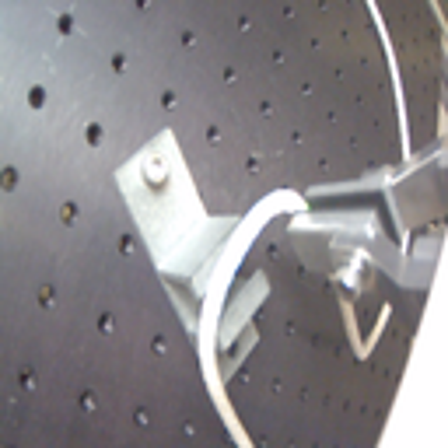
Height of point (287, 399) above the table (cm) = 0.0
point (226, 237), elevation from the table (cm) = 2.8
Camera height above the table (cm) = 13.9
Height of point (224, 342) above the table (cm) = 2.9
